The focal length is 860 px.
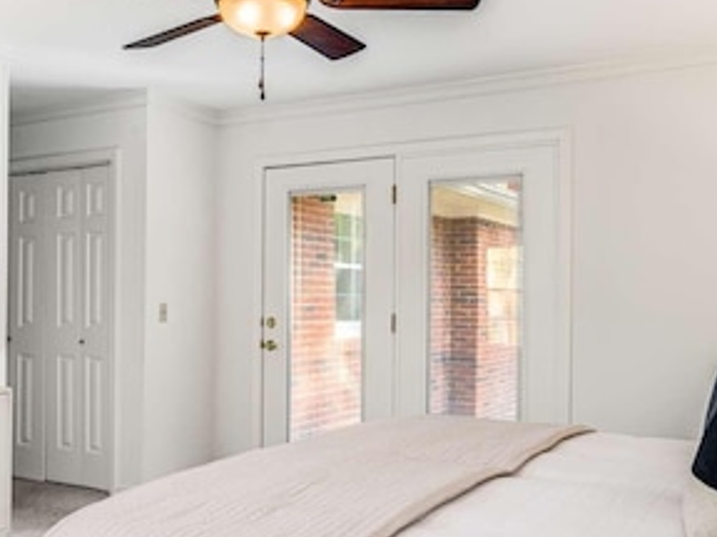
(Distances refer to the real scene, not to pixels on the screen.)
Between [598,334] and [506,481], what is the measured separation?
7.31 ft

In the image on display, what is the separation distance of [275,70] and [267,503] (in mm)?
2983

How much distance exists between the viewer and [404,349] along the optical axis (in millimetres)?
4699

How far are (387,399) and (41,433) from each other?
214cm

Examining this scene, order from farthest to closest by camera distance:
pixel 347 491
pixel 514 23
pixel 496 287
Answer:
pixel 496 287
pixel 514 23
pixel 347 491

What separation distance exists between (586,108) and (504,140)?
0.42 m

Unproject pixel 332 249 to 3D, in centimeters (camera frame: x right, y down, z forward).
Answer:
(-16, -10, 494)

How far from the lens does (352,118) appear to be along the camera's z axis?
485cm

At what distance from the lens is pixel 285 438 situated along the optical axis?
16.3 feet

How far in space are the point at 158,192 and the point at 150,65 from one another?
0.84 metres

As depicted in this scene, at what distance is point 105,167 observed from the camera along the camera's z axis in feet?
16.0

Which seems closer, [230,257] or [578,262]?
[578,262]

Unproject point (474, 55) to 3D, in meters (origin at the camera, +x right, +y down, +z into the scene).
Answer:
(0.53, -0.99, 4.12)

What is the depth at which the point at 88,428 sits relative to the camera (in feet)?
16.1

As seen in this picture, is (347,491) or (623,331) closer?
(347,491)

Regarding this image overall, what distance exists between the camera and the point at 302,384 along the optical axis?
4.95m

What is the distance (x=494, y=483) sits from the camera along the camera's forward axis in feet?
6.88

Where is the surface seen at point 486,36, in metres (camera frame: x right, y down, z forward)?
(0.54, -1.00, 3.83)

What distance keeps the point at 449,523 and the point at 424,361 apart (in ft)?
9.63

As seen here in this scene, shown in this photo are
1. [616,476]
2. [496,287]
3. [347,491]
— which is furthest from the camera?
[496,287]

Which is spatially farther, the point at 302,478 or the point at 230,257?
the point at 230,257

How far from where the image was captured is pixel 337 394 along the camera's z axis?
4.89 meters

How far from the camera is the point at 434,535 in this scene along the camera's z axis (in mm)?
1611
